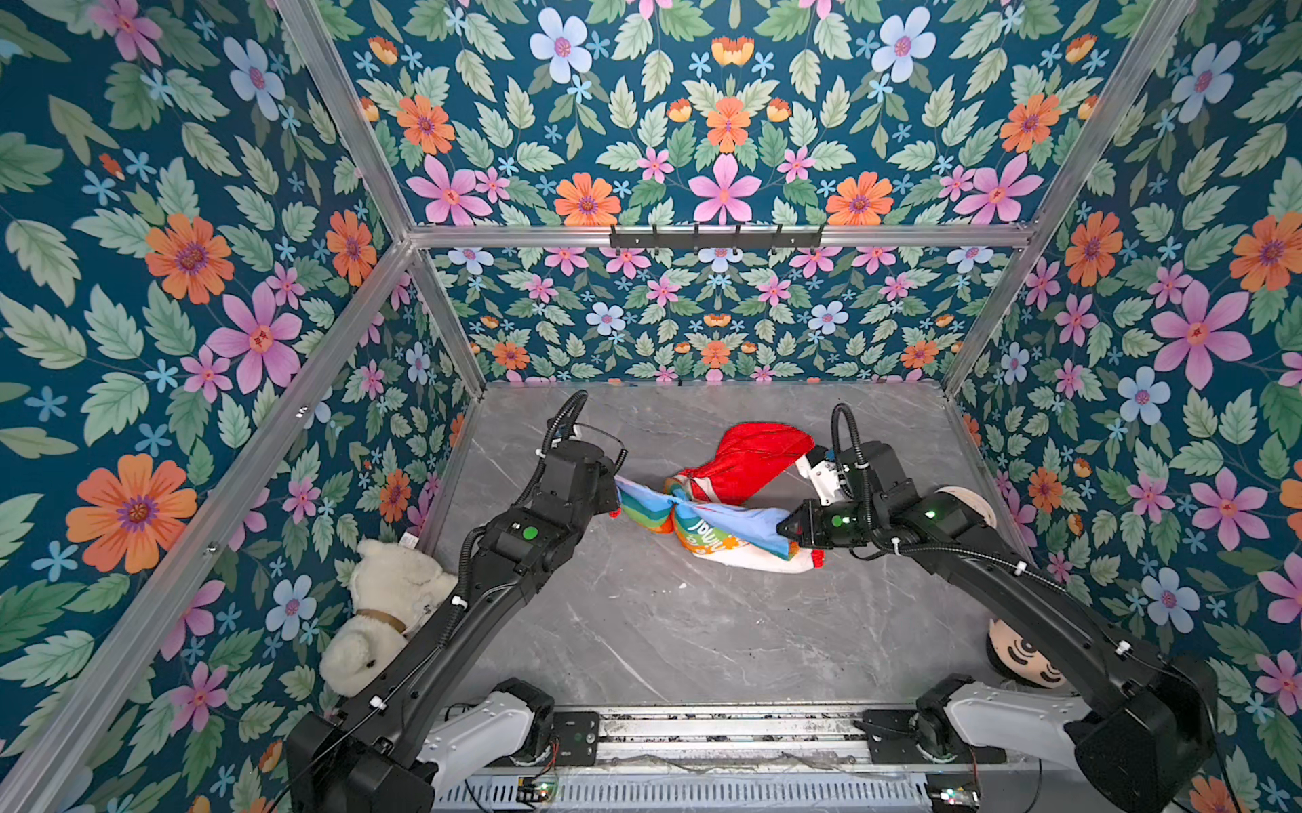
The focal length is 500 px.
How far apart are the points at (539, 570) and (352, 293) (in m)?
0.632
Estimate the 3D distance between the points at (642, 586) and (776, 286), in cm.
66.9
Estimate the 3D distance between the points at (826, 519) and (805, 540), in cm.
4.1
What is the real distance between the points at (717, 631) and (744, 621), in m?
0.052
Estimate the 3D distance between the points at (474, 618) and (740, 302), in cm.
83.8
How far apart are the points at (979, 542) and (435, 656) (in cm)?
53.9
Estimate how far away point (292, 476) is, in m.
0.716
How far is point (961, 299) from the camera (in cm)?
107.9
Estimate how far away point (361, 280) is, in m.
0.853
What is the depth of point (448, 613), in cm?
46.0
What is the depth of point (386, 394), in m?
0.931
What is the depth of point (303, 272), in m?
0.729
